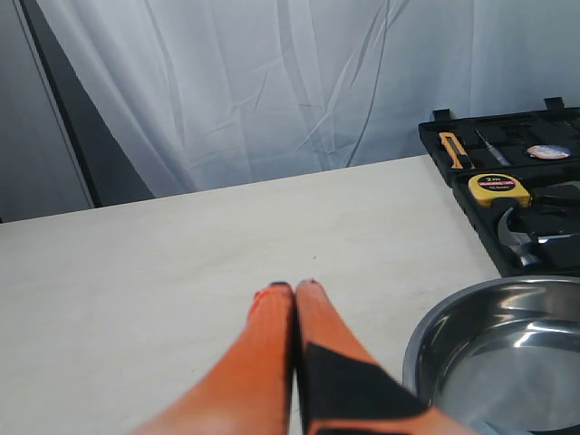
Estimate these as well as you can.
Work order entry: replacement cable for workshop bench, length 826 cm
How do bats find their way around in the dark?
Many bats use echolocation, making calls and listening for the echoes.
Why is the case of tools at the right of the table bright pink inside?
The case isn't pink; it's black.
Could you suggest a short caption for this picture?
Robot gripper over a pale tabletop
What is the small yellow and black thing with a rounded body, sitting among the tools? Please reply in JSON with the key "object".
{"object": "tape measure"}
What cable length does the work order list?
826 cm
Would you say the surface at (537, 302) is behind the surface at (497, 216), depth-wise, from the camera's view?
No.
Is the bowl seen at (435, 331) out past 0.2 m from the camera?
Yes.
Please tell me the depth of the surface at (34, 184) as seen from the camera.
That's 0.782 m.
